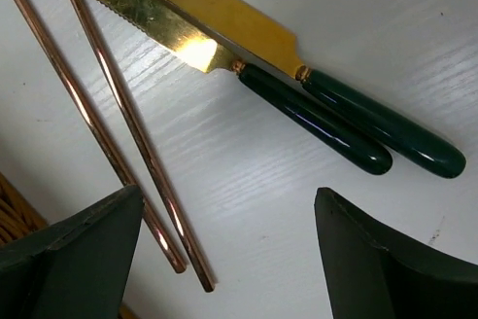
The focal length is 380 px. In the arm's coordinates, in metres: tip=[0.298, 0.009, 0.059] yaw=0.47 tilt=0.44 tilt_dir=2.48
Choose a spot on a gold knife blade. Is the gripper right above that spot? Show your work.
Gold knife blade: pixel (221, 12)
Going straight down, the gripper lands at: (249, 142)
Error right in the image ~ -0.012 m
Error up in the image ~ 0.062 m
Image right, in the arm's axes = (cos(yaw), sin(yaw)) = (cos(0.47), sin(0.47)) = (0.892, 0.453)
Image up, in the arm's axes = (-sin(yaw), cos(yaw)) = (-0.453, 0.892)
Move = error right * image right + error up * image up = -0.012 * (0.892, 0.453) + 0.062 * (-0.453, 0.892) = (-0.039, 0.050) m
Goal = tip + move = (0.298, 0.009) + (-0.039, 0.050) = (0.259, 0.059) m
Length of the move = sqrt((-0.039)**2 + 0.050**2) = 0.063 m
Lined up (within 0.02 m)? 0.063 >= 0.02, so no
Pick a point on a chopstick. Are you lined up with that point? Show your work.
Chopstick: pixel (109, 65)
Going straight down, the gripper lands at: (249, 142)
Error right in the image ~ -0.068 m
Error up in the image ~ 0.036 m
Image right, in the arm's axes = (cos(yaw), sin(yaw)) = (cos(0.47), sin(0.47)) = (0.892, 0.453)
Image up, in the arm's axes = (-sin(yaw), cos(yaw)) = (-0.453, 0.892)
Move = error right * image right + error up * image up = -0.068 * (0.892, 0.453) + 0.036 * (-0.453, 0.892) = (-0.077, 0.001) m
Goal = tip + move = (0.298, 0.009) + (-0.077, 0.001) = (0.221, 0.010) m
Length of the move = sqrt((-0.077)**2 + 0.001**2) = 0.077 m
Lined up (within 0.02 m)? 0.077 >= 0.02, so no
